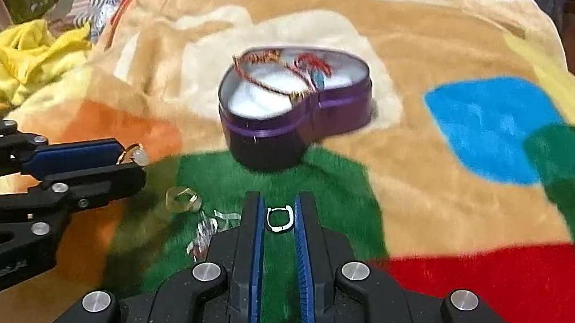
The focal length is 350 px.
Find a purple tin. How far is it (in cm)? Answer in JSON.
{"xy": [269, 129], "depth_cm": 19.5}
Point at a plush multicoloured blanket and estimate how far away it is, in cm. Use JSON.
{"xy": [488, 178], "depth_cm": 16.8}
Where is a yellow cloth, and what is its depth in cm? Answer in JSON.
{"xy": [25, 57], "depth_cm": 57.9}
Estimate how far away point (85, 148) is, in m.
0.167
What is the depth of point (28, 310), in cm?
13.7
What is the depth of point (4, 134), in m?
0.153
